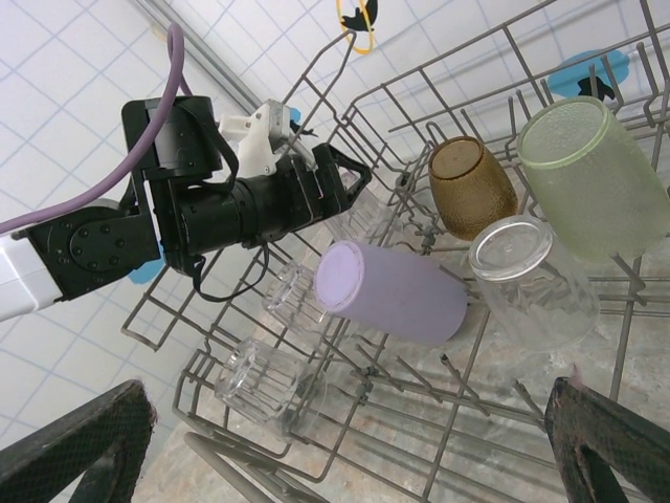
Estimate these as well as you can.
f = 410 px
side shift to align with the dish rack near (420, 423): 7.2 cm right
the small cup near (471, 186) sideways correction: 10.9 cm right
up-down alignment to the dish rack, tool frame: 24.0 cm down
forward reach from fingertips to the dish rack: 20.5 cm
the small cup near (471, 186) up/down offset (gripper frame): 3.1 cm down
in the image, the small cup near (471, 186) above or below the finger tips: above
